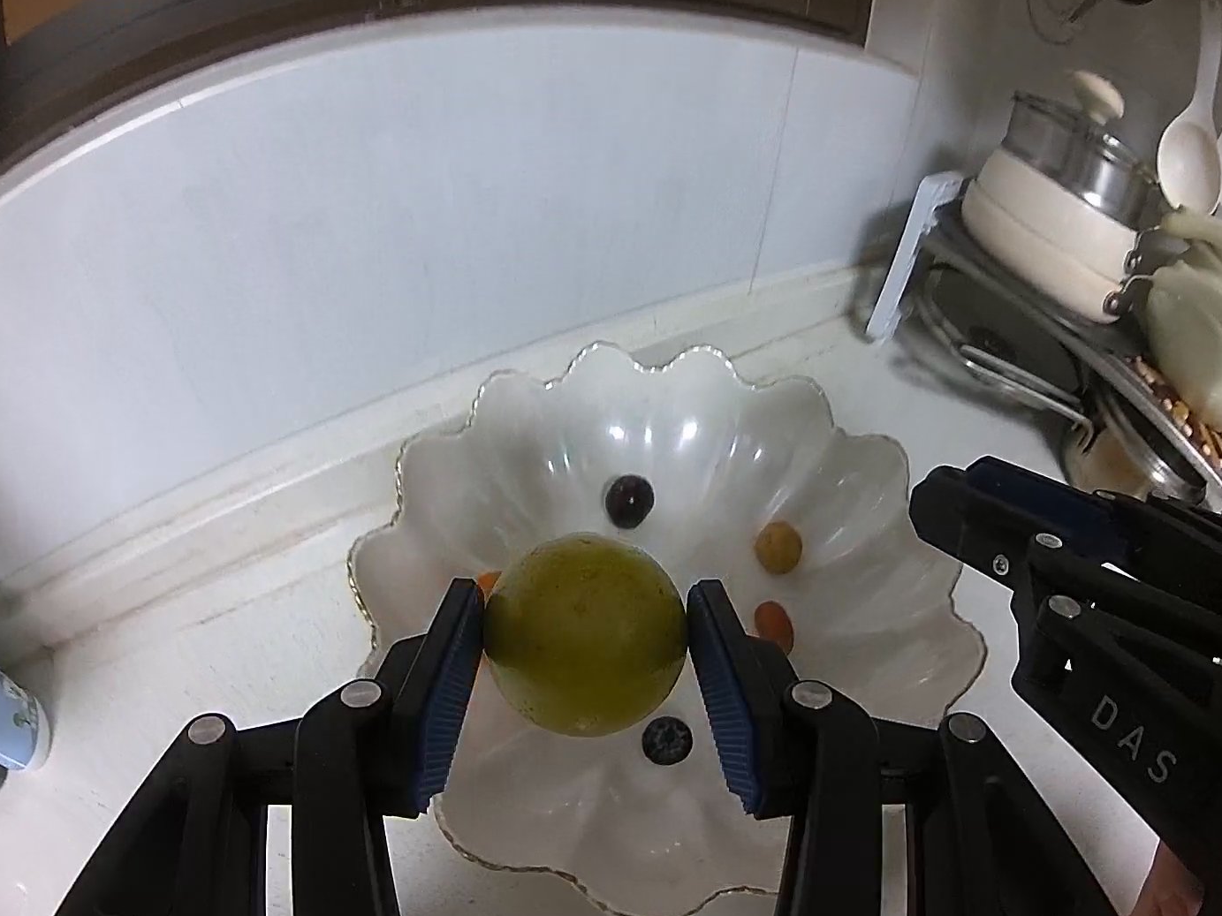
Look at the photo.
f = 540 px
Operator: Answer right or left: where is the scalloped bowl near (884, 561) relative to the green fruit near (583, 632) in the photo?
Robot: right
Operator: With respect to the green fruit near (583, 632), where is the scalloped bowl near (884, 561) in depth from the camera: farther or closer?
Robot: farther
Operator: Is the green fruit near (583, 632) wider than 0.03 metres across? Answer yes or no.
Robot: Yes
